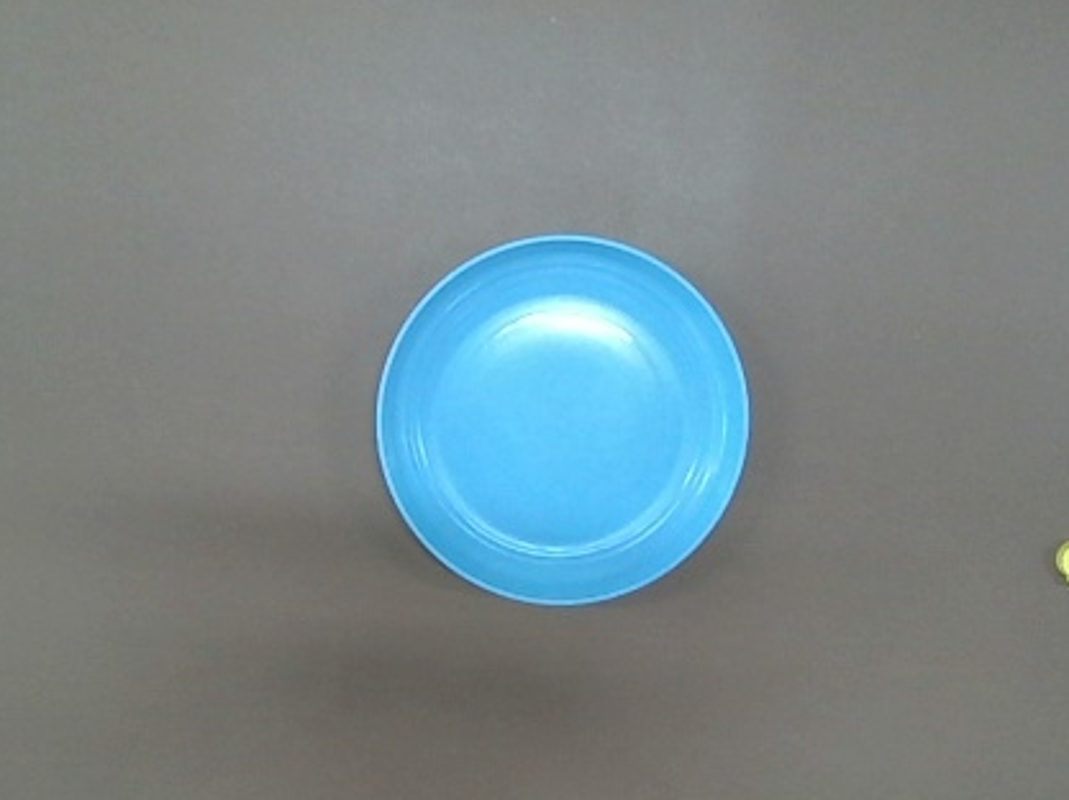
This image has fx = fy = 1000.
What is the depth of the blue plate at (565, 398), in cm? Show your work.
Real span ≈ 19.7 cm
Edge pixels: (378, 420), (749, 420)
Span in the image = 749 − 378 = 371 px
Depth = focal length × real span ÷ span in the image = 1000 × 19.7 ÷ 371 = 53.1 cm
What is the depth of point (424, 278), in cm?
53.7
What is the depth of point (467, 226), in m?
0.533
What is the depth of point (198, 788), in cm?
58.4
